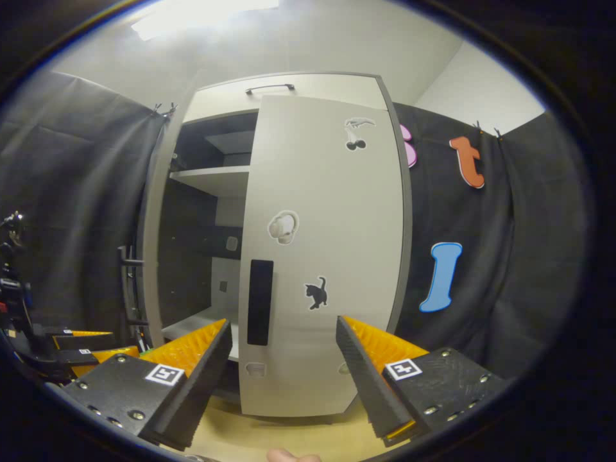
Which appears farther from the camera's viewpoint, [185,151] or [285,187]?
[185,151]

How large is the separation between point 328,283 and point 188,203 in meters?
0.44

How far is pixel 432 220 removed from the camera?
0.67m

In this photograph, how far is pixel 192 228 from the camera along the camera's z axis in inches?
20.54

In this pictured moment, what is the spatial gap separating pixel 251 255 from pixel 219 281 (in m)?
0.46

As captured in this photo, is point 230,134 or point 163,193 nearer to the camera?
point 163,193

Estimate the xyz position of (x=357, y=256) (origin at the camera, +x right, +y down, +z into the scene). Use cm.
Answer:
(7.6, 4.3, 30.4)

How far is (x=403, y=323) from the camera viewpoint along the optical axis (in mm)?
690

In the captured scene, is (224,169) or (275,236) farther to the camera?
(224,169)

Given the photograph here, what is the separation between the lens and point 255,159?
0.29 meters

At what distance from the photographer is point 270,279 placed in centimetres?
28.8

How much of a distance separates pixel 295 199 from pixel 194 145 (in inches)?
15.42

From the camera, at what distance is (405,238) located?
316mm

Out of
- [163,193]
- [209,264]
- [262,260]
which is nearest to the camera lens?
[262,260]

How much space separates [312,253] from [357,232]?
0.252 ft

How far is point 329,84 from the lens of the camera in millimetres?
371

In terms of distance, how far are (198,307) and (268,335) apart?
40.3 cm

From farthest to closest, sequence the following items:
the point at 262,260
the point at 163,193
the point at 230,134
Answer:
the point at 230,134
the point at 163,193
the point at 262,260

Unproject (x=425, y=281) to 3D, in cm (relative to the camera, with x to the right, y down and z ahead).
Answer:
(45.8, 21.1, 67.6)

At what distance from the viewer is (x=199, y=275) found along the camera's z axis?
57.0cm

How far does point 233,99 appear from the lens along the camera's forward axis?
1.238ft

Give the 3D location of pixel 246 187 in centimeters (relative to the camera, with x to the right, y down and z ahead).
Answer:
(-16.2, -13.2, 51.7)

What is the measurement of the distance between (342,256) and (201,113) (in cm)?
48.5
